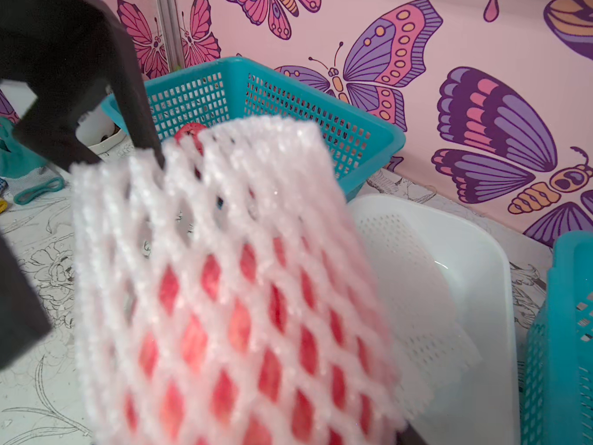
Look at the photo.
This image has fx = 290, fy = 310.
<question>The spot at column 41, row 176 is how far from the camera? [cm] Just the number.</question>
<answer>41.0</answer>
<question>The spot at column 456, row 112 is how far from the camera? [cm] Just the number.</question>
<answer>45.0</answer>
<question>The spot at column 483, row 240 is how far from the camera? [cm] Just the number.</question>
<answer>34.1</answer>
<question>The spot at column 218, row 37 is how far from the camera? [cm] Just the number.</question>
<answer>65.1</answer>
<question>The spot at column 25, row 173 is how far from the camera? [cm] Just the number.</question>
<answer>40.8</answer>
